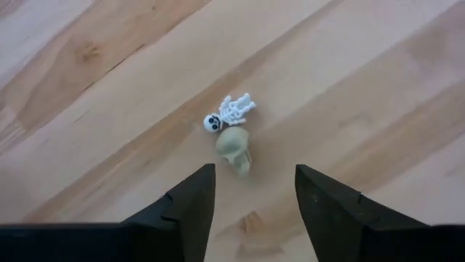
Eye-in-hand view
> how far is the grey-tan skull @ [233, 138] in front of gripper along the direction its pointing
4.3 cm
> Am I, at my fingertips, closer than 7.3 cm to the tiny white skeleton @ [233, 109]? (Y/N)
Y
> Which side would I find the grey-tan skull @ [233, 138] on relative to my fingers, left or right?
left
